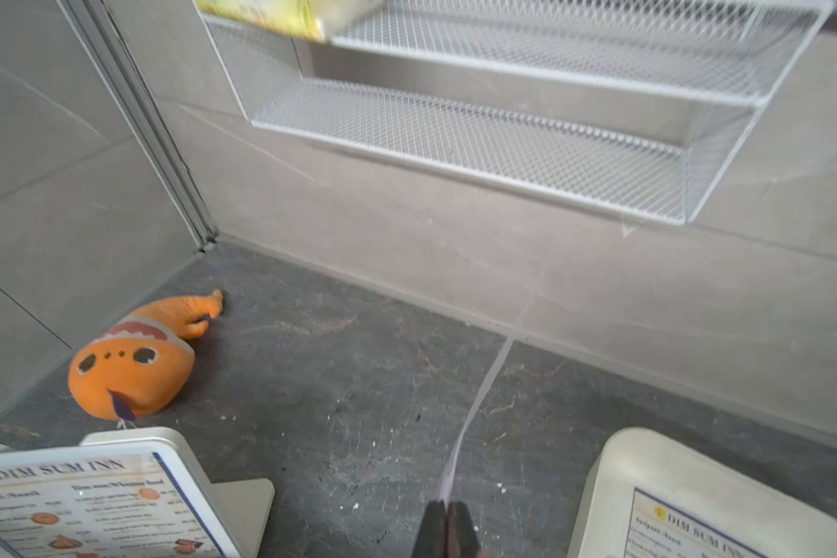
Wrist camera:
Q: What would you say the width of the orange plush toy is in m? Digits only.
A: 0.114
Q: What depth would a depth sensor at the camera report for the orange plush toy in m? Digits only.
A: 0.405
